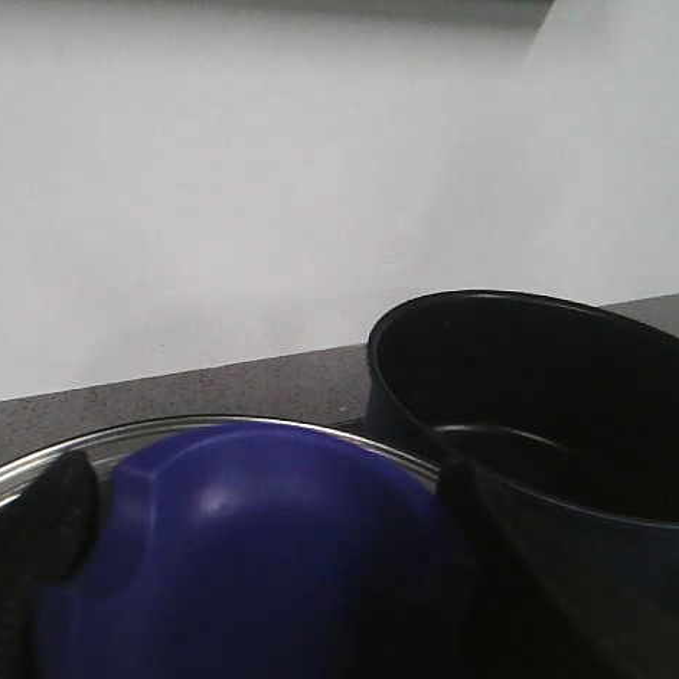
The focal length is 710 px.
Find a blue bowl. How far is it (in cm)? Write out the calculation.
Location: (263, 549)
Opposite edges: (92, 551), (467, 551)
Size in the image = 467 - 92 = 375 px
True size: about 4.9 cm
Depth = focal length * true size / size in the image = 710 * 4.9 / 375 = 9.3 cm
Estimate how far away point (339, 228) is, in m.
0.541
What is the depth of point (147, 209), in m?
0.467
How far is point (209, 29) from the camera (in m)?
0.433
